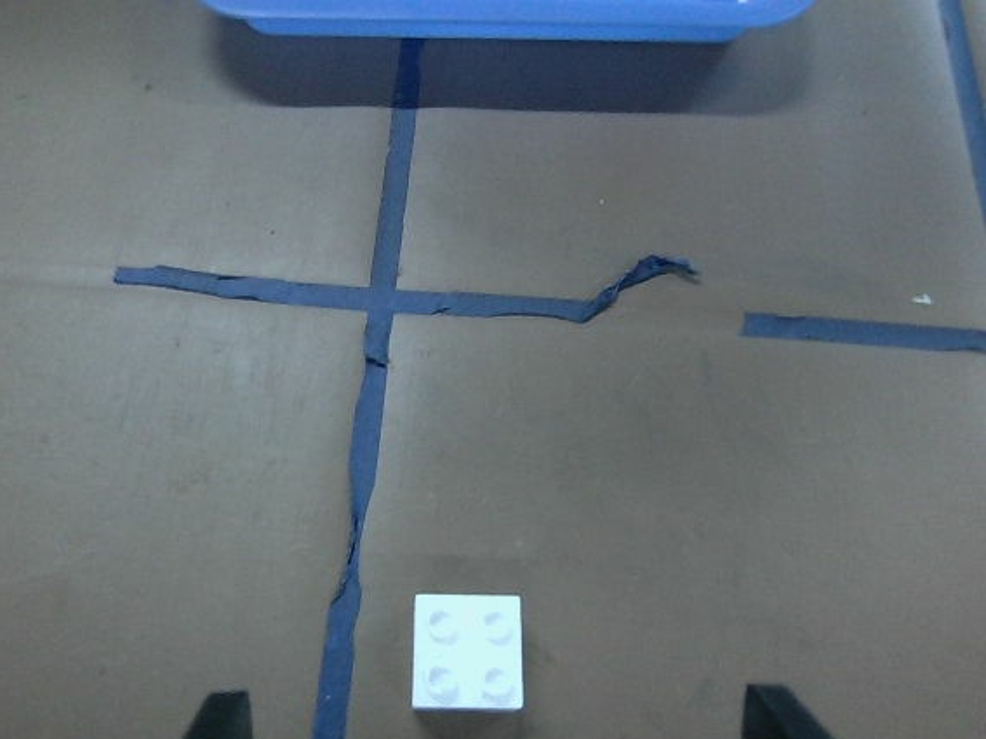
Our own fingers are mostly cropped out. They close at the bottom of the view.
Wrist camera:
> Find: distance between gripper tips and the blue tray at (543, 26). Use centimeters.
approx. 27.1 cm
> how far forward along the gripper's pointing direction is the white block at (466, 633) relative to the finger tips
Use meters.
approx. 0.077 m
